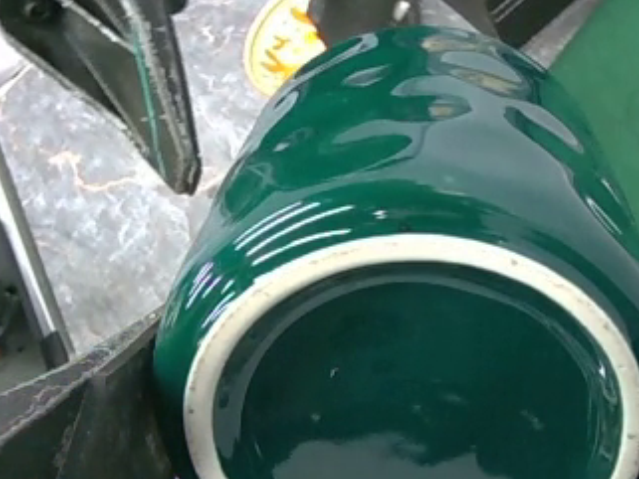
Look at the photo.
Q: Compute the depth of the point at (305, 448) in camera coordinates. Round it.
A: About 12 centimetres.
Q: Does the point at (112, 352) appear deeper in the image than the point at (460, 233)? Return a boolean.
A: True
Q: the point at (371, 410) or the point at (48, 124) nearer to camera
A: The point at (371, 410) sits closer.
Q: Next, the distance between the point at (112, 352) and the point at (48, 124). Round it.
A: Best guess: 69 centimetres.
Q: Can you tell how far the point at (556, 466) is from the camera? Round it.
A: It's 12 centimetres away.
